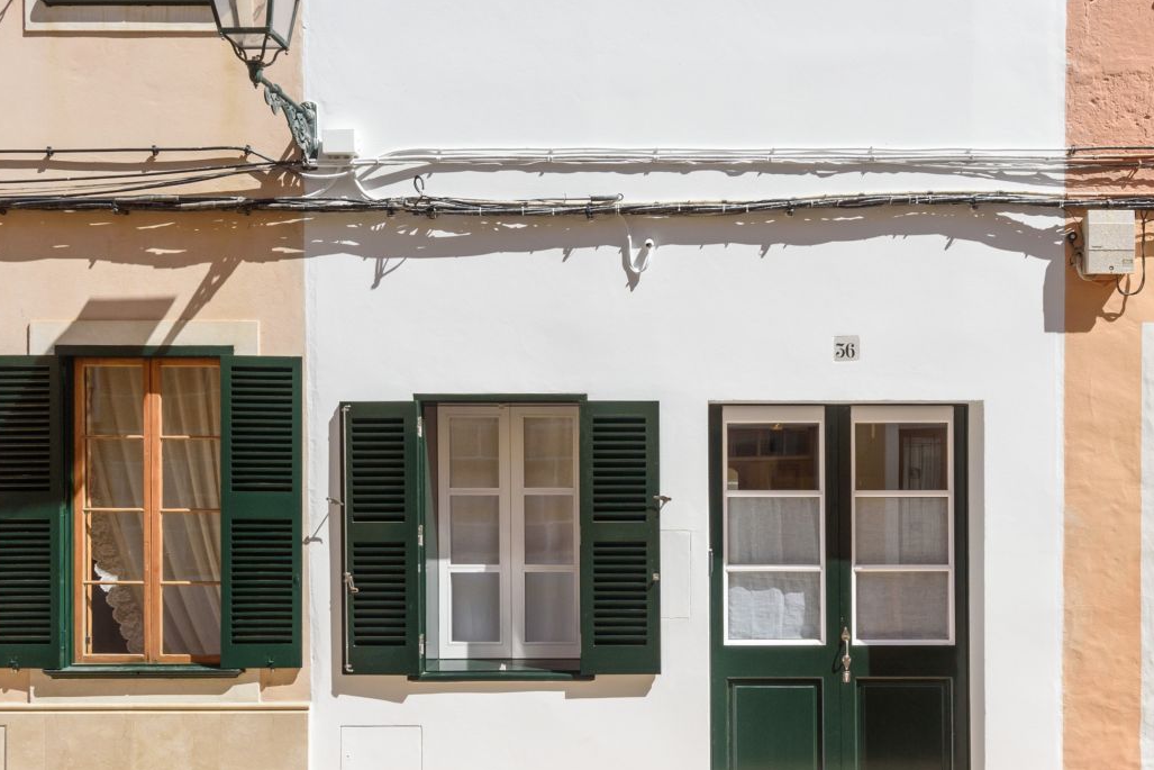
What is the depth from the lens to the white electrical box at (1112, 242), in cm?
509.0
